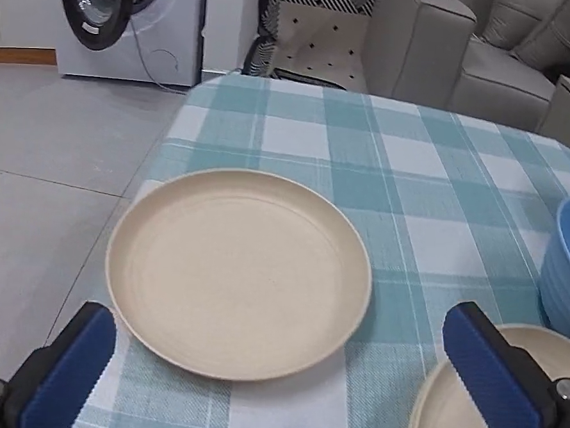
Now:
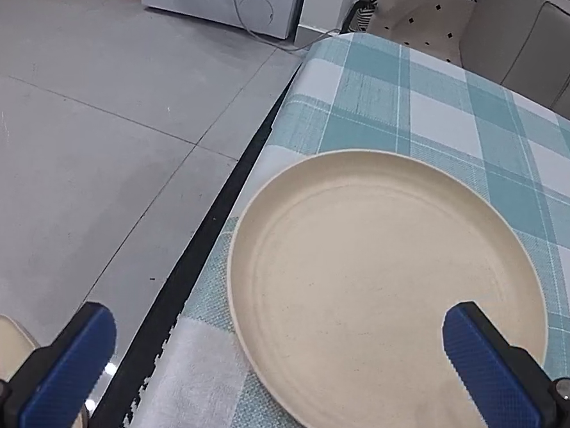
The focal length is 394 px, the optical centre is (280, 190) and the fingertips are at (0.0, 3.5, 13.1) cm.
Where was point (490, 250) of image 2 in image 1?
[323, 228]
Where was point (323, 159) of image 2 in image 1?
[175, 183]
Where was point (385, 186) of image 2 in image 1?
[229, 195]
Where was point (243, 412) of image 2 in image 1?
[129, 361]
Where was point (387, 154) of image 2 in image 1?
[229, 170]
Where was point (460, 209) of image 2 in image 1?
[294, 201]
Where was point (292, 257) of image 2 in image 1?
[156, 257]
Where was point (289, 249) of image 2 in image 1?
[154, 252]
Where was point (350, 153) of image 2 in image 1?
[196, 175]
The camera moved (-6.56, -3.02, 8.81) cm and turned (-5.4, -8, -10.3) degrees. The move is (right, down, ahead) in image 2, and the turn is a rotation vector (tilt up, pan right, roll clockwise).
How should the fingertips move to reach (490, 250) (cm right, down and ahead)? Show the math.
Same point in image 1: (323, 228)
Lens distortion: too large to triangulate
Depth by eye: about 24.0 cm
Right of the camera: about 14.4 cm
Down from the camera: about 4.1 cm
Offset = (right, down, depth) - fingertips = (14.4, 4.1, 24.0) - (0.0, 3.5, 13.1) = (14.4, 0.6, 10.9) cm
Between the fingers? no
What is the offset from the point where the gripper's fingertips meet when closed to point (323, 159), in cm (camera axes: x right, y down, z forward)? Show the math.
Same point in image 1: (175, 183)
Lens distortion: small
Corrected for the turn = (175, 183) rotated by (5.4, 8, 10.3) degrees = (237, 133)
Parallax in x = 237 - 323 = -86 px
Pixels from centre = 237 - 280 = -43 px
Depth = (focal length * move right - pixels from centre * move ahead) / parallax = (394 * (-6.56) - (-43) * 8.81) / (-86) = (-2584.64 - (-378.83)) / (-86) = -2205.81 / (-86) = 25.6 cm
Right of the camera = (x - centre x) * depth / focal length = (323 - 280) * 25.6 / 394 = 2.8 cm
Down from the camera = (y - centre y) * depth / focal length = (159 - 190) * 25.6 / 394 = -2.0 cm
Offset = (right, down, depth) - fingertips = (2.8, -2.0, 25.6) - (0.0, 3.5, 13.1) = (2.8, -5.5, 12.5) cm
Between the fingers? no
